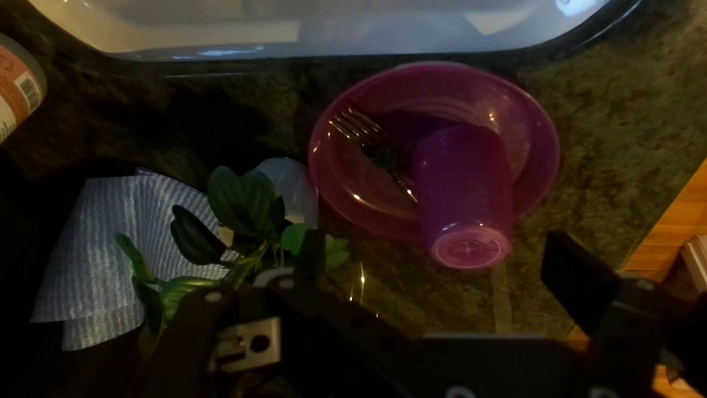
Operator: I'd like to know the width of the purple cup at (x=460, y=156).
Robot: 6.4 centimeters
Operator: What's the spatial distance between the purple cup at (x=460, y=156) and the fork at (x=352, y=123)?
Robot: 8.0 centimeters
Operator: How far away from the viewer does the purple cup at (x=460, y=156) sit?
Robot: 27.7 centimeters
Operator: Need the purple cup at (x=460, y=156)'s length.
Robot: 10.1 centimeters
